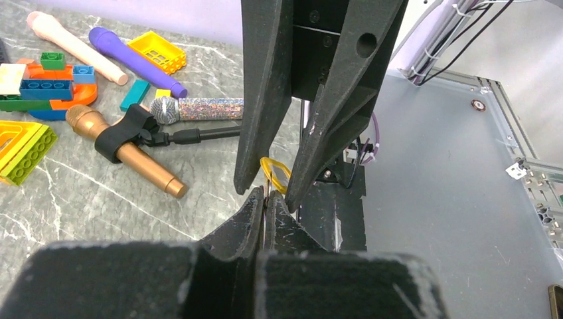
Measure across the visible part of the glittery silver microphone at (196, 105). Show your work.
Actual span ≈ 3.9 cm
Endpoints: (196, 98), (196, 120)
Span in pixels = 120 - 98 = 22 px
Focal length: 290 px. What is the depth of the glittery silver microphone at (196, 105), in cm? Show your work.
Distance = focal length * actual span / span in pixels = 290 * 3.9 / 22 = 51.4 cm
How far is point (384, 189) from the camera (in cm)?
54.0
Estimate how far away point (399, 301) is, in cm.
3.1
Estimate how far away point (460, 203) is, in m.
0.559
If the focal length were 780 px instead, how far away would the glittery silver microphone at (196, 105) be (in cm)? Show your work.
Distance = focal length * actual span / span in pixels = 780 * 3.9 / 22 = 138.3 cm
